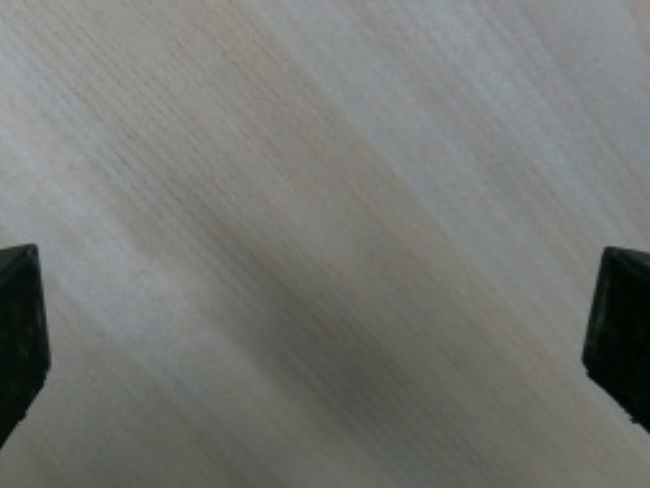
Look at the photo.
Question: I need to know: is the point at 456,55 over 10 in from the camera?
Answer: no

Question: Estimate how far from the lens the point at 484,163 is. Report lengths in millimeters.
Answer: 142 mm

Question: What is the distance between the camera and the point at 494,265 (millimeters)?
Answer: 147 mm

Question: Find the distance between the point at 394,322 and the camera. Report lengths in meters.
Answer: 0.147 m

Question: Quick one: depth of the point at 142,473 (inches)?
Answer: 5.8 in

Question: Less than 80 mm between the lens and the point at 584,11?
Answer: no

